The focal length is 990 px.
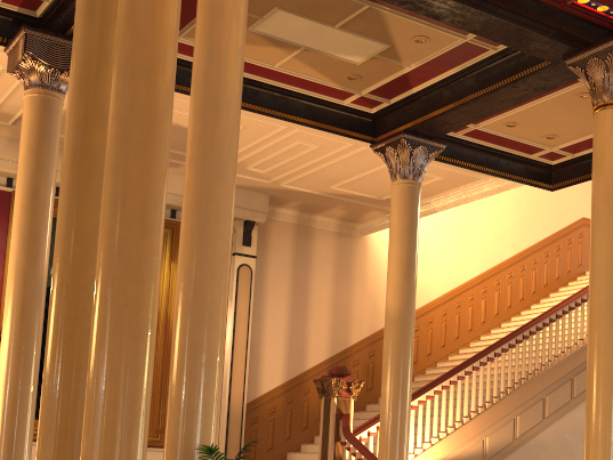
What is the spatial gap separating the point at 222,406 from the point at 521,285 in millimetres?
6999

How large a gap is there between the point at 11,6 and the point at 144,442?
5.87 metres

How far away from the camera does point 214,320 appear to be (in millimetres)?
6563

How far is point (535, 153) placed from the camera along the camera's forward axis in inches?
513

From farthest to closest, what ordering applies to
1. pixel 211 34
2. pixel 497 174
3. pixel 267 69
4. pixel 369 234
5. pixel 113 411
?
pixel 369 234
pixel 497 174
pixel 267 69
pixel 211 34
pixel 113 411

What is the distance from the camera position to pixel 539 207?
1995cm

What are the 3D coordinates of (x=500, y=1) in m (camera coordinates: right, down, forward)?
(1.65, -1.93, 8.76)

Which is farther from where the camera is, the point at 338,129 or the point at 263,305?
the point at 263,305

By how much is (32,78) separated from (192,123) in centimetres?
334

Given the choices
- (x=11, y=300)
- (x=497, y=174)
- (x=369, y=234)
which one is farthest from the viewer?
(x=369, y=234)

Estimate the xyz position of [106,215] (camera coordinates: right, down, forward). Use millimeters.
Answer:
(-1084, -70, 5567)

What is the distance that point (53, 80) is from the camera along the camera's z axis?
968cm

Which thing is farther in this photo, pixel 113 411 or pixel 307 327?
pixel 307 327

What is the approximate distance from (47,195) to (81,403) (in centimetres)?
387

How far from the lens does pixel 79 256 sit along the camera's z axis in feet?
20.3

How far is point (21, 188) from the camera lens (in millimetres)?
9444

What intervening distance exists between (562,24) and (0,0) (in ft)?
17.0

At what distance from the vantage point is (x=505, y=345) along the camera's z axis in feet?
45.3

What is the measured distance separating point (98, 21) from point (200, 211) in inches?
52.6

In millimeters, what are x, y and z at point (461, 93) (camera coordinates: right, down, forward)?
(1649, -1437, 10764)

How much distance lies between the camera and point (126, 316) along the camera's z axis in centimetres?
539

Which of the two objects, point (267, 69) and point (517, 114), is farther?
point (517, 114)

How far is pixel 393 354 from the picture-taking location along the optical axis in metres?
11.2
